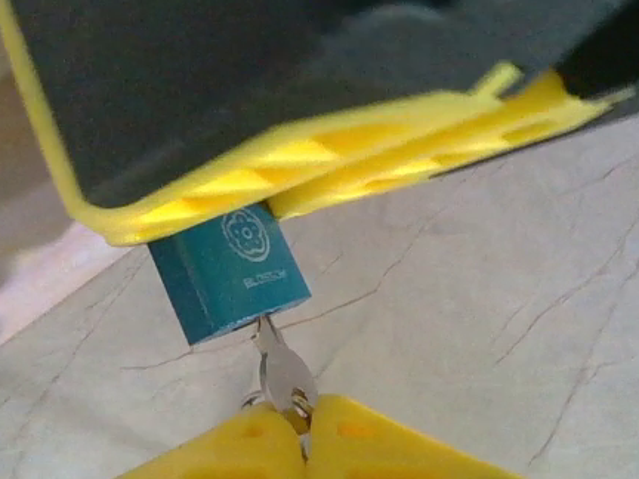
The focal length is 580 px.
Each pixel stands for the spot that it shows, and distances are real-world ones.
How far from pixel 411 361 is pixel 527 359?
0.026m

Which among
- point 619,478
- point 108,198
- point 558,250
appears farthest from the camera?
point 558,250

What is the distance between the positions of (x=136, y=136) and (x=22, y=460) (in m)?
0.100

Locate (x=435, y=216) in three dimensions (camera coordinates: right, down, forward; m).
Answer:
(0.030, -0.006, 0.150)

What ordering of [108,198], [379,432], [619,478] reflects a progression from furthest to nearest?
[619,478] → [379,432] → [108,198]

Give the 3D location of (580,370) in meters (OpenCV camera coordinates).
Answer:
(0.059, 0.030, 0.134)

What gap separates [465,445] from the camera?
4.95 inches

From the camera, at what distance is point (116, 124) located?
2.12 inches

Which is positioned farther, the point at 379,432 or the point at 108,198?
the point at 379,432

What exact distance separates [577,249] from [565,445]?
1.89 inches

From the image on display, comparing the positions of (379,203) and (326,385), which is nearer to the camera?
(326,385)

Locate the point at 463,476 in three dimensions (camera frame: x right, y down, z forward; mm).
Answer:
(17, 28, 69)

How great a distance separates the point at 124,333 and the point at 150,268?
1.7 centimetres

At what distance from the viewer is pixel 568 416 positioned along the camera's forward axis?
0.129 metres

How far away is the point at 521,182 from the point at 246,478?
11.3 centimetres

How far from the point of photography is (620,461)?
126mm

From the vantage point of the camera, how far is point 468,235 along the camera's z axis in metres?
0.147

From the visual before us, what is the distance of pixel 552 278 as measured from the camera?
0.143 meters

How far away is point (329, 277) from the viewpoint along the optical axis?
14.1cm

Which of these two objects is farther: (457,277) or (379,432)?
(457,277)

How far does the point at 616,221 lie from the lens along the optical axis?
0.495 ft

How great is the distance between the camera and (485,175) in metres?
0.155
